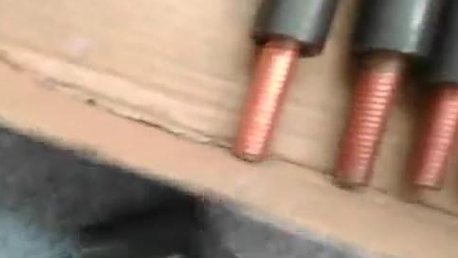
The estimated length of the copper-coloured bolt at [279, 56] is 1.2 inches.
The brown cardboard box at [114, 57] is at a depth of 4.7 inches.
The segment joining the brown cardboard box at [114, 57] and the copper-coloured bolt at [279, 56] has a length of 1.7 inches.
